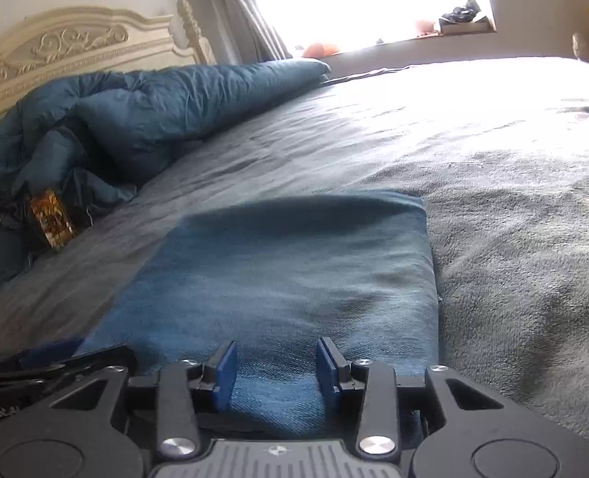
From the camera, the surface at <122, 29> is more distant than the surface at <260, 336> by 109.9 cm.
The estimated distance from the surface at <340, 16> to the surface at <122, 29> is 184.9 cm.
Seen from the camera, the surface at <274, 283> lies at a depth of 20.6 cm.
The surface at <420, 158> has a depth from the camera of 39.6 cm.
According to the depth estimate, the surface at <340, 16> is 239.5 cm from the camera.
